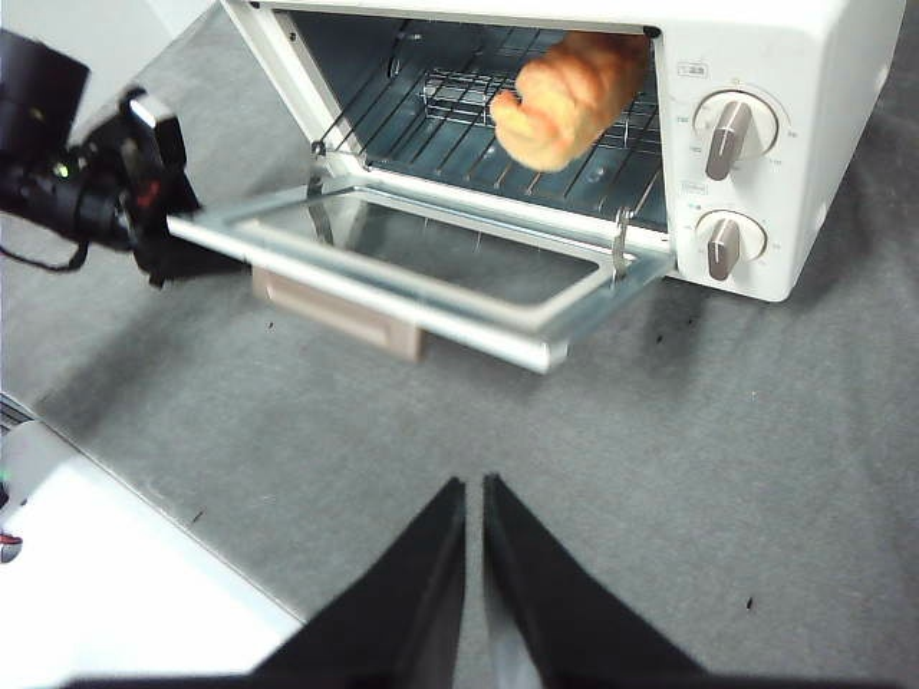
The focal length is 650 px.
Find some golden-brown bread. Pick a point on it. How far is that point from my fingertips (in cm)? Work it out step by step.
Where the fingertips would meet: at (476, 497), depth: about 12.3 cm
Golden-brown bread: at (566, 94), depth: about 37.0 cm
Forward = object depth - fingertip depth = 37.0 - 12.3 = 24.7 cm
Right of the fingertips: about 5.3 cm
Down from the fingertips: about -17.1 cm
Straight-line distance = sqrt(forward^2 + right^2 + down^2) = sqrt(24.7^2 + 5.3^2 + (-17.1)^2) = 30.5 cm
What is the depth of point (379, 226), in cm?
55.0
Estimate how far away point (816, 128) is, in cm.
27.5
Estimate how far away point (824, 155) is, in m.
0.31
